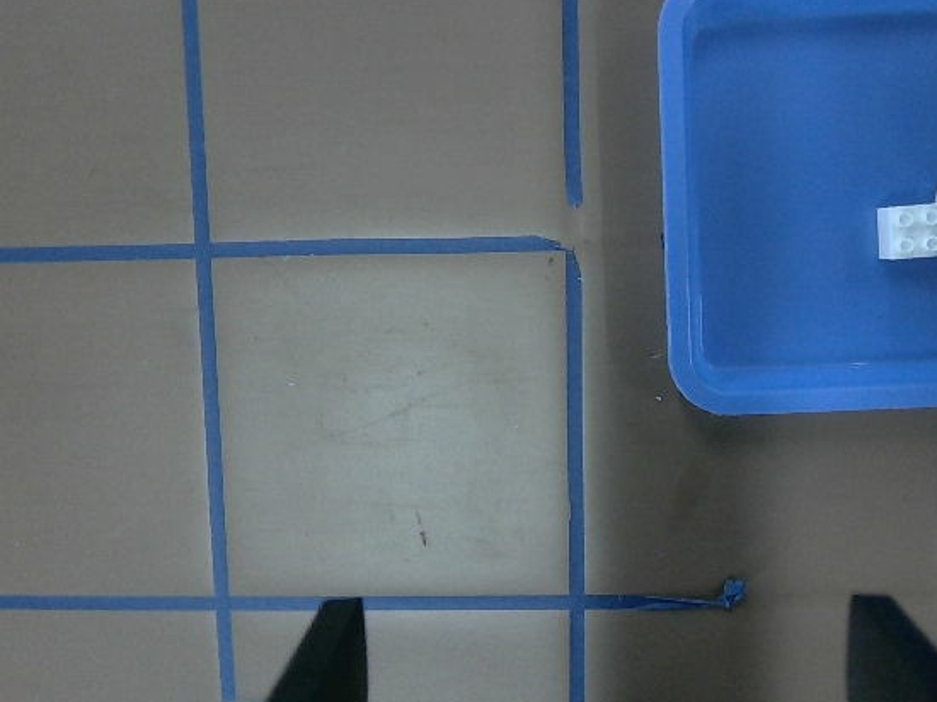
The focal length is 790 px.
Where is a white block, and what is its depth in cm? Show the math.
Position in the image: (910, 229)
Edge pixels: (909, 207), (913, 258)
Apparent span = sqrt((913 - 909)**2 + (258 - 207)**2) = 51 px
Physical span ~ 3.1 cm
Distance = focal length * physical span / apparent span = 790 * 3.1 / 51 = 48.0 cm
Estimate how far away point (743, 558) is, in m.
0.52
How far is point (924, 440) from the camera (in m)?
0.51
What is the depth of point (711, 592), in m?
0.53
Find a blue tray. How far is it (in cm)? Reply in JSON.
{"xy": [835, 87], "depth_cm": 49.0}
